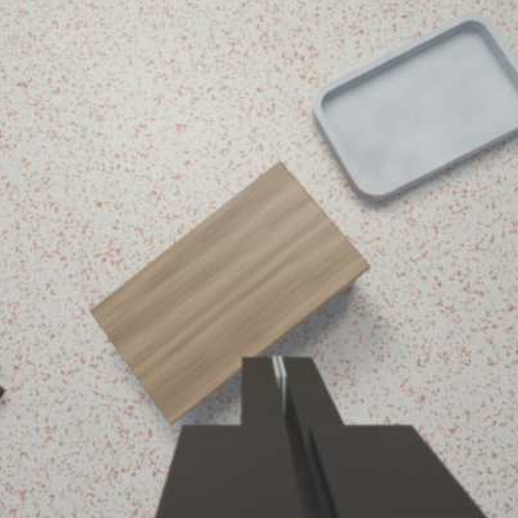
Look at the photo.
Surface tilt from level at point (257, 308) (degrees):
0°
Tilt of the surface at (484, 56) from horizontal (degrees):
1°
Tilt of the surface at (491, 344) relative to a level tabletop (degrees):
0°
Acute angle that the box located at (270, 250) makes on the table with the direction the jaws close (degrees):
38°
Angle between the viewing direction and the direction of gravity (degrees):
11°
